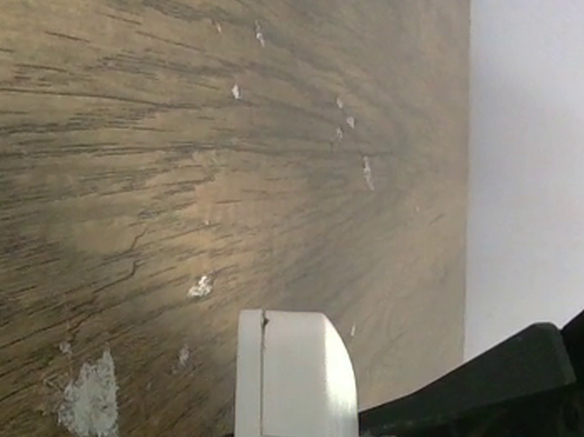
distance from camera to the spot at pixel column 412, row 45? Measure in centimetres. The spot at pixel column 412, row 45 sits about 39.7 cm away.
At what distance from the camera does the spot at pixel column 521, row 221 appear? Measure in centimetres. That's 70.9 cm.
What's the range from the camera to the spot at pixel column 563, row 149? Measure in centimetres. The camera is 69.0 cm from the spot at pixel column 563, row 149.
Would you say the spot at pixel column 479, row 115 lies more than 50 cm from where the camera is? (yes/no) yes
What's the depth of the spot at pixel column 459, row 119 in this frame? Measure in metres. Approximately 0.616 m.
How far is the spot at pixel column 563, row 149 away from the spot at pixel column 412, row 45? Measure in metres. ~0.364 m
